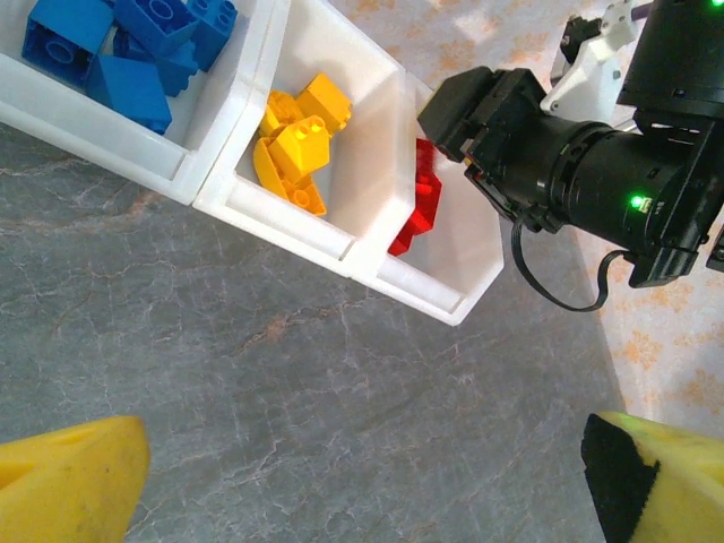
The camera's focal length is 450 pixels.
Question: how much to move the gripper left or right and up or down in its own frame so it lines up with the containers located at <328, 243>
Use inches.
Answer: 0.9 inches to the left, 1.6 inches down.

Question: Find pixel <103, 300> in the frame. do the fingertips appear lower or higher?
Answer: Lower.

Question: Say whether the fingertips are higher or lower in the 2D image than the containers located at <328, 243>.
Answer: Lower.

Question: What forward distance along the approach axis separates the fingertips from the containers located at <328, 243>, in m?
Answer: 0.208 meters.

